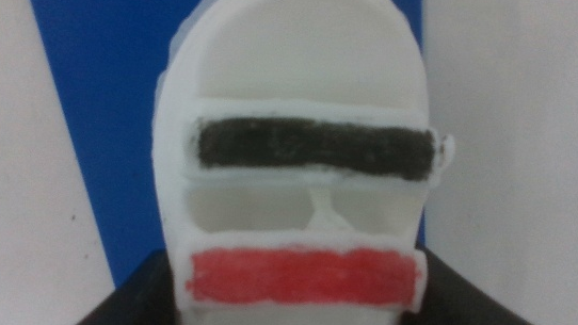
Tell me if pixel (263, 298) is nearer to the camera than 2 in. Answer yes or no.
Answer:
no
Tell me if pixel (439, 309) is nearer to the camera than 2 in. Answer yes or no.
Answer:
no
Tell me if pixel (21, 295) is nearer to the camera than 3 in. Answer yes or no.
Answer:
no
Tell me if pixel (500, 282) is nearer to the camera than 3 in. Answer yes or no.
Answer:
no
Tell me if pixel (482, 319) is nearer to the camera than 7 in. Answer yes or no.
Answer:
yes
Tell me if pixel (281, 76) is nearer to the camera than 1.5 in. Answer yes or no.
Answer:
no
